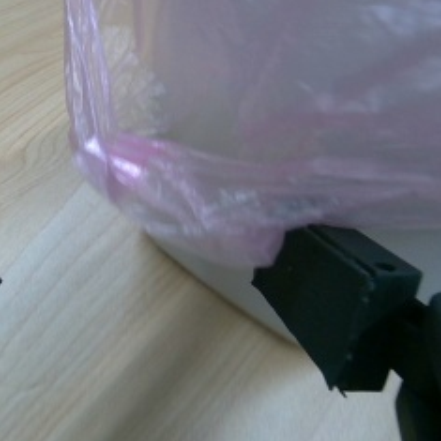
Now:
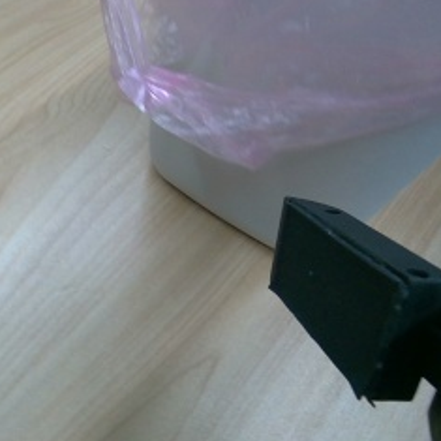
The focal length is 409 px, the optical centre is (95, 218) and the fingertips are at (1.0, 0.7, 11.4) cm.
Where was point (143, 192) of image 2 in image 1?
[133, 260]
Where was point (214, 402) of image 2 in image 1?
out of view
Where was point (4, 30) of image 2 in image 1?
out of view
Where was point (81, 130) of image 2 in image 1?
[63, 181]
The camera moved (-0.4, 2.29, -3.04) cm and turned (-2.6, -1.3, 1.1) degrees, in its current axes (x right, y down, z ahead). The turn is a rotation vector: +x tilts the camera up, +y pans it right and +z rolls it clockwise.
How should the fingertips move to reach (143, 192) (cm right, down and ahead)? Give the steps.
Same point in image 1: (133, 260)
Lens distortion: small
Corrected for the turn = (133, 260) rotated by (2.6, 1.3, -1.1) degrees = (143, 241)
Shift in y = 241 - 192 = 49 px
Pixels from centre = 241 - 218 = 23 px
Depth = (focal length * move down - pixels from centre * move ahead) / shift = (409 * 2.29 - 23 * (-3.04)) / 49 = (936.61 - (-69.92)) / 49 = 1006.53 / 49 = 20.5 cm
Right of the camera = (x - centre x) * depth / focal length = (143 - 95) * 20.5 / 409 = 2.4 cm
Down from the camera = (y - centre y) * depth / focal length = (192 - 218) * 20.5 / 409 = -1.3 cm
From the fingertips = (right, down, depth) - fingertips = (2.4, -1.3, 20.5) - (1.0, 0.7, 11.4) = (1.4, -2.0, 9.1) cm
Between the fingers? no
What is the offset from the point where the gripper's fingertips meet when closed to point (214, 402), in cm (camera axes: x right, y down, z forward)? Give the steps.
Same point in image 1: out of view, so can't triangulate
Depth: about 15.3 cm
Right of the camera = (x - centre x) * depth / focal length = (214 - 95) * 15.3 / 409 = 4.5 cm
Down from the camera = (y - centre y) * depth / focal length = (402 - 218) * 15.3 / 409 = 6.9 cm
From the fingertips = (right, down, depth) - fingertips = (4.5, 6.9, 15.3) - (1.0, 0.7, 11.4) = (3.5, 6.2, 3.9) cm
Between the fingers? no
